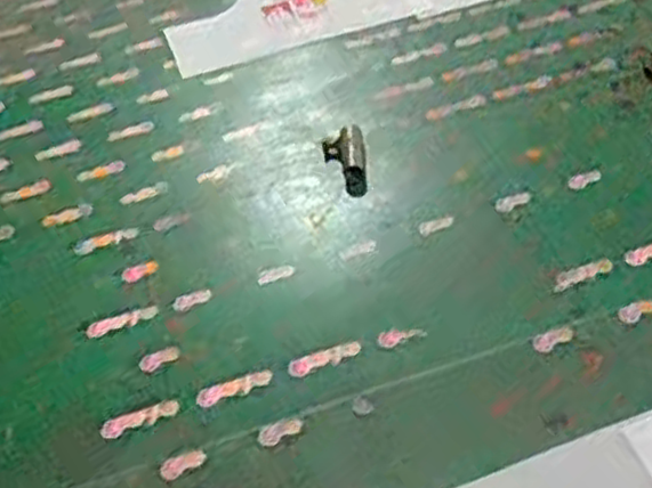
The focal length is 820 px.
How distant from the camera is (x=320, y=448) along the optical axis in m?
0.615

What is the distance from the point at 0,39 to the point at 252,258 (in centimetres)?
51.3

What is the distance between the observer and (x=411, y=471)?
0.596 meters

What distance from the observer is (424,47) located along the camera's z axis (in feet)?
3.059

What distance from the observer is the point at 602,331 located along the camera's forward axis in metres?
0.656

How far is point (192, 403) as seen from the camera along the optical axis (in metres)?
0.653

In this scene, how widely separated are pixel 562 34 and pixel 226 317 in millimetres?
509

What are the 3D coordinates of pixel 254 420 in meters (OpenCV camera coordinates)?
(-0.056, 0.137, 0.638)

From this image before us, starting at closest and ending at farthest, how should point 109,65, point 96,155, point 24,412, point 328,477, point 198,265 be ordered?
1. point 328,477
2. point 24,412
3. point 198,265
4. point 96,155
5. point 109,65

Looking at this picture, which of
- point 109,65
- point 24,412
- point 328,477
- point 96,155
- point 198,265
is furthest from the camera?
point 109,65

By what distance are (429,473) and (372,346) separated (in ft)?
0.398

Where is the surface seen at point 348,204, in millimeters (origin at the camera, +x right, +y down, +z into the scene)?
(22, -38, 785)

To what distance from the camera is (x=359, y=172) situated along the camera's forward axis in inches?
31.16

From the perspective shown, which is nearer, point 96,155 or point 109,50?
point 96,155

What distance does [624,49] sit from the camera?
0.898m

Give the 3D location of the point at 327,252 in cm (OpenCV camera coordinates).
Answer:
(0.1, 0.8, 75.2)

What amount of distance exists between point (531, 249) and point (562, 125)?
0.557 ft

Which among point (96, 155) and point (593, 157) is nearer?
point (593, 157)

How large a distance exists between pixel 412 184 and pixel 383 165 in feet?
0.135

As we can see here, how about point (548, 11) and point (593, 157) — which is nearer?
point (593, 157)

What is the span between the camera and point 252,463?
2.005 ft

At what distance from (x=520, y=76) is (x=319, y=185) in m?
0.262

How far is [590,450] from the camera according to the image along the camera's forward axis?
1.894ft
